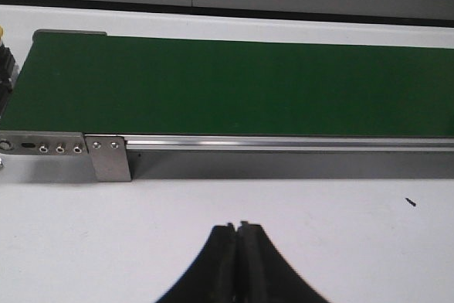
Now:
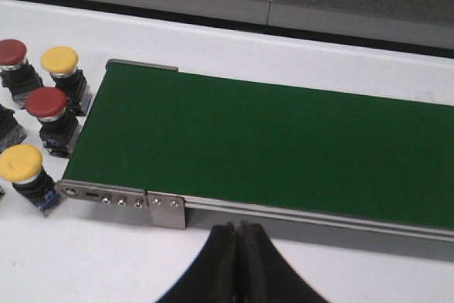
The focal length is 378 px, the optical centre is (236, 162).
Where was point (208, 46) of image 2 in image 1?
[138, 27]
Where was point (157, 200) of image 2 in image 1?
[96, 143]
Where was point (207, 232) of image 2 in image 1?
[153, 181]
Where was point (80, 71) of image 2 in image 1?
[7, 48]
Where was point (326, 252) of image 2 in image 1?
[270, 184]
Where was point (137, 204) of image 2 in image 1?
[76, 148]
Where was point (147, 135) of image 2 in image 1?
[80, 88]
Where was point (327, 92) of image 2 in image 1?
[251, 42]
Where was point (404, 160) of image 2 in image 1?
[325, 88]
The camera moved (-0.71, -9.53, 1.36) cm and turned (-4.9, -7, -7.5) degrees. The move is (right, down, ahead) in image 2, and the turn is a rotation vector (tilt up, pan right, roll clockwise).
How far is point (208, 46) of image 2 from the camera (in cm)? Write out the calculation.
In image 1: (138, 27)
Lens distortion: small
With the camera's turn undone = (138, 27) rotated by (4.9, 7, 7.5) degrees = (204, -16)
Parallax in y = -16 - 46 = -62 px
Pixels from centre = -16 - 162 = -178 px
Depth = (focal length · move down - pixels from centre · move ahead) / parallax = (378 · (-9.53) - (-178) · 1.36) / (-62) = (-3602.34 - (-242.08)) / (-62) = -3360.26 / (-62) = 54.2 cm
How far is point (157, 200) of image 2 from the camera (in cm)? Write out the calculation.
In image 1: (96, 143)
Lens distortion: small
With the camera's turn undone = (96, 143) rotated by (4.9, 7, 7.5) degrees = (151, 97)
Parallax in y = 97 - 200 = -103 px
Pixels from centre = 97 - 162 = -65 px
Depth = (focal length · move down - pixels from centre · move ahead) / parallax = (378 · (-9.53) - (-65) · 1.36) / (-103) = (-3602.34 - (-88.4)) / (-103) = -3513.94 / (-103) = 34.1 cm
